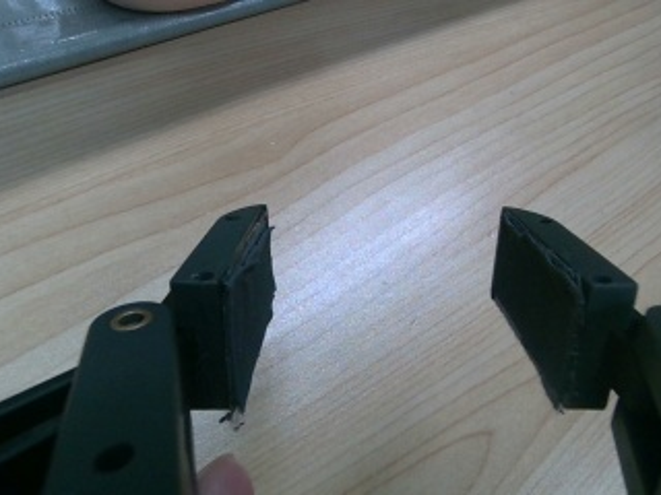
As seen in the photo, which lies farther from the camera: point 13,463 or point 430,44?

point 430,44

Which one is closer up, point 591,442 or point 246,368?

point 246,368

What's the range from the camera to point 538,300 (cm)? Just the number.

8.8

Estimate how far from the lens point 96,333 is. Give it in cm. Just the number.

7.3

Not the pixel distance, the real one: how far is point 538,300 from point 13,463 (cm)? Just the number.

9.0

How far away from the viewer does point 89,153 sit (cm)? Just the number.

16.5

